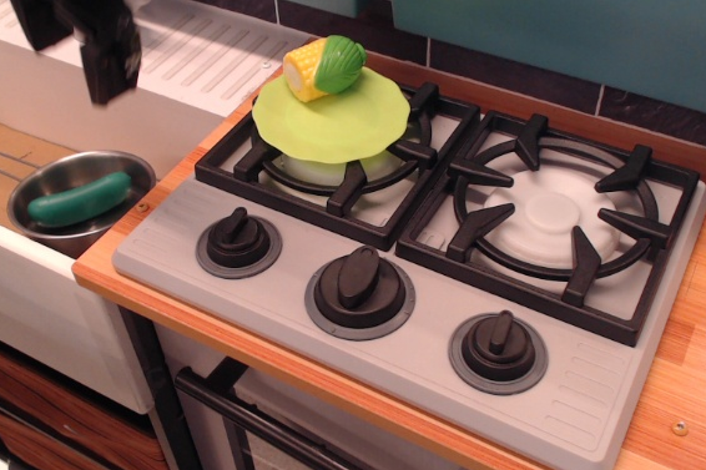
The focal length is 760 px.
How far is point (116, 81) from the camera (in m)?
0.43
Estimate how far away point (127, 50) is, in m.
0.39
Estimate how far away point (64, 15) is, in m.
0.41
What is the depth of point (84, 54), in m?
0.39
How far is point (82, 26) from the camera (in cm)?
40.0
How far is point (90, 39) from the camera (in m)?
0.40
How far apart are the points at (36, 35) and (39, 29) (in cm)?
0.4
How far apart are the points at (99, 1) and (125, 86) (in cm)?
6.1
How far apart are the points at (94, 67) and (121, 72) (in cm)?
1.4
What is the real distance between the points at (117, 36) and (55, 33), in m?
0.09
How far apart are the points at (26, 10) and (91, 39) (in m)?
0.05
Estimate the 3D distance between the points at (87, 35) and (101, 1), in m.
0.02
